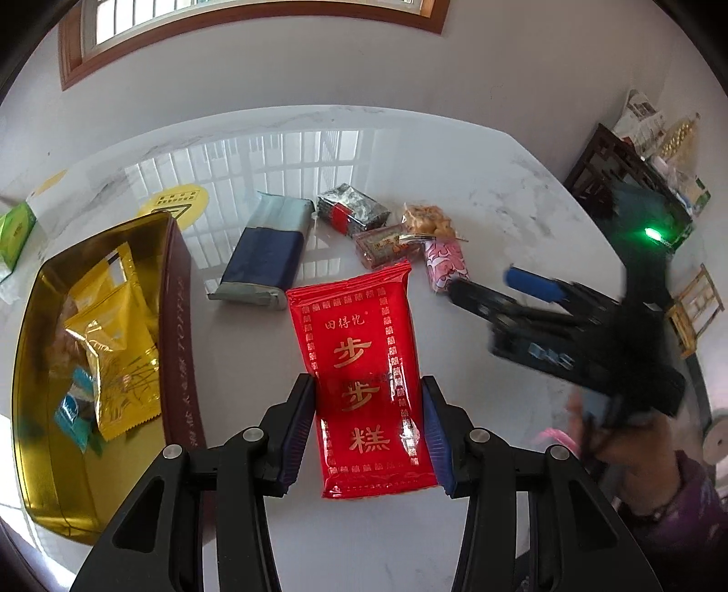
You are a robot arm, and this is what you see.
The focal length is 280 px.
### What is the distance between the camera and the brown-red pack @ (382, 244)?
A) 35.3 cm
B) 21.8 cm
B)

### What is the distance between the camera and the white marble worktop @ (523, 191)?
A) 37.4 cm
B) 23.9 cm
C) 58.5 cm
A)

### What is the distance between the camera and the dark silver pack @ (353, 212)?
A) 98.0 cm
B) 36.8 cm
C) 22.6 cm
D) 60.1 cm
C)

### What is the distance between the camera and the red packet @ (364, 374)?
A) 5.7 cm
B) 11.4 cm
B)

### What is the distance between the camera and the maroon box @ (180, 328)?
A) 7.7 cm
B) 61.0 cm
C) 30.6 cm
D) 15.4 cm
D)

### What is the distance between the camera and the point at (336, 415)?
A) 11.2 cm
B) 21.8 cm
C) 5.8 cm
A)

